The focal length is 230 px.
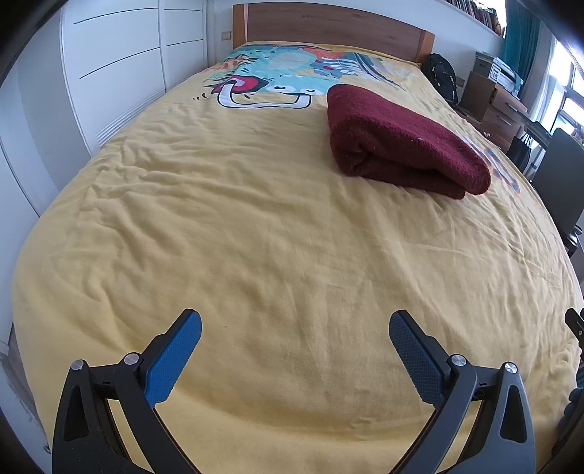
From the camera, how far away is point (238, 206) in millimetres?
241

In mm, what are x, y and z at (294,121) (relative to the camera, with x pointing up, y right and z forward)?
(232, -2, 381)

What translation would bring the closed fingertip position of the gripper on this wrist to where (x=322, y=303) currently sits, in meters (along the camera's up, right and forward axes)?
(-0.014, 0.023, 0.052)

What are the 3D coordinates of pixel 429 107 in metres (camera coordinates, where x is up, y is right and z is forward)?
(0.542, 0.531, 0.653)

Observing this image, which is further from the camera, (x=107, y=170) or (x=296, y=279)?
(x=107, y=170)

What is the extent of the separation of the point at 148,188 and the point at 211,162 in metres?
0.097

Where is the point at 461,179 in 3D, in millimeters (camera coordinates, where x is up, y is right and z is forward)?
(90, 231, 242)

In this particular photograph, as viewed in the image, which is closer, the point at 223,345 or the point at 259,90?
the point at 223,345

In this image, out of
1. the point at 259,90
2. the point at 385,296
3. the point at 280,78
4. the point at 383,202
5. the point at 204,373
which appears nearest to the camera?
the point at 204,373

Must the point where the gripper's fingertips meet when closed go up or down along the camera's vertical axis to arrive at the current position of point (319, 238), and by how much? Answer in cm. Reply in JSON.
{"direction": "up", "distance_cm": 4.1}

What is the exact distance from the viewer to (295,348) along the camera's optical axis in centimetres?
16.0

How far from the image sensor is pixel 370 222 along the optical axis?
0.789 feet

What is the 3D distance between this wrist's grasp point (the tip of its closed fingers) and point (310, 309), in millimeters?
54

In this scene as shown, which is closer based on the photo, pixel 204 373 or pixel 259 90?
pixel 204 373

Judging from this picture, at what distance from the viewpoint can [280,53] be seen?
97.2cm

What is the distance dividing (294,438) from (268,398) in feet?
0.124

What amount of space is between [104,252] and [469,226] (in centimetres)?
48.1

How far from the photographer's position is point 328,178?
0.916 feet

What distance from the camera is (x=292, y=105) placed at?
0.436m

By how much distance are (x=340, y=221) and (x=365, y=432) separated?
0.204 meters

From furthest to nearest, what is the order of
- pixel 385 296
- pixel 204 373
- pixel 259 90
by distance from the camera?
pixel 259 90 > pixel 385 296 > pixel 204 373

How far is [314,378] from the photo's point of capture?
5.78 inches

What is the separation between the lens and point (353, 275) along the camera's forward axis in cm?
20.0

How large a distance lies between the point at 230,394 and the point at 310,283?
114mm

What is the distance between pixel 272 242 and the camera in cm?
21.6

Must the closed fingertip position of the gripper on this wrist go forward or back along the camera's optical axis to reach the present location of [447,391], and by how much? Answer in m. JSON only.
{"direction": "back", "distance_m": 0.081}

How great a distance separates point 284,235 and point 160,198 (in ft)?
0.543
